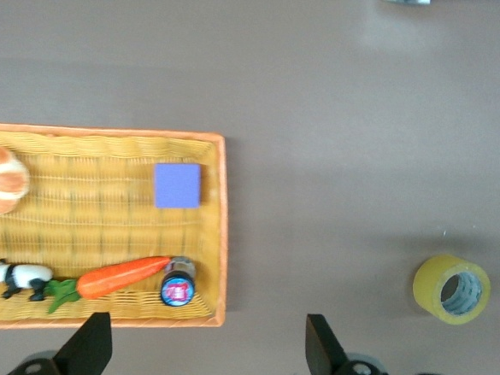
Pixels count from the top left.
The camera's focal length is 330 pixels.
(1) In image terms, is the basket @ (88, 215) left of the end effector? Return a boolean.
Solution: True
(2) Relative move from jaws to the croissant @ (2, 175)?
Solution: My fingers reach the croissant @ (2, 175) once I move 0.295 meters to the left, 0.082 meters up and 0.286 meters forward.
(3) Along the approach axis only, how far from the fingertips to the basket @ (88, 215)?
Solution: Measured along the approach axis, the fingertips are short of the basket @ (88, 215) by 0.348 meters.
(4) Looking through the gripper camera, what's the vertical distance between the gripper's aim line and the basket @ (88, 215)?
Solution: On the wrist cam picture, the basket @ (88, 215) is away from where the fingers aim, vertically, by 0.021 meters up.
